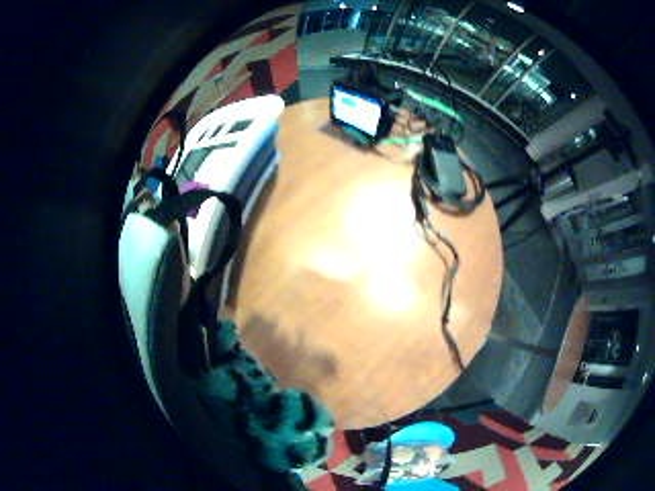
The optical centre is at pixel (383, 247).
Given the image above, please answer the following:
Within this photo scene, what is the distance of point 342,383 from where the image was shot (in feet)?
0.65

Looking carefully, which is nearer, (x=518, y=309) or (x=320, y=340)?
(x=320, y=340)

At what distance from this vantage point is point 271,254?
226mm

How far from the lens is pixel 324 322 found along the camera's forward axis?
0.22m

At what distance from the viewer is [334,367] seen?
20.4cm

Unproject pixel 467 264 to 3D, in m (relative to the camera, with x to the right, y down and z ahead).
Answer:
(0.151, 0.031, 0.277)

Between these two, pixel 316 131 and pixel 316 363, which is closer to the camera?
pixel 316 363

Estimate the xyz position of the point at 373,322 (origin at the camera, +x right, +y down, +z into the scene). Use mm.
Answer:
(-15, 110, 231)

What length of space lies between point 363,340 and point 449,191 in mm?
282

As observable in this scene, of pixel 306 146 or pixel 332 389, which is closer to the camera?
pixel 332 389

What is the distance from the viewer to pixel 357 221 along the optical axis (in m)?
0.26

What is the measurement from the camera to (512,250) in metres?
1.43

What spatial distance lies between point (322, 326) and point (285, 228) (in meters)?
0.16

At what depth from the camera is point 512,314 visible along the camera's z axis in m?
1.24

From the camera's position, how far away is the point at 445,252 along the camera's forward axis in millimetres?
275

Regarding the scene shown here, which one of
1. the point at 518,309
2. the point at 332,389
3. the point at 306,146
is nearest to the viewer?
the point at 332,389

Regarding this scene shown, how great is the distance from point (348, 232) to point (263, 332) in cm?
21.7

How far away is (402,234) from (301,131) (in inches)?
12.45

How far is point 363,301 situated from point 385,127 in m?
0.36

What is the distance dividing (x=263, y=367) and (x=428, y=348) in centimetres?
27.9

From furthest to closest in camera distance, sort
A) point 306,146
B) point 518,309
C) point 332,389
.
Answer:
point 518,309 > point 306,146 > point 332,389

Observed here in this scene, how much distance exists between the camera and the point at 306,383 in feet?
0.61

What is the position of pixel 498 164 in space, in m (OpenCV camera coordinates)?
(1.362, -0.989, 1.526)
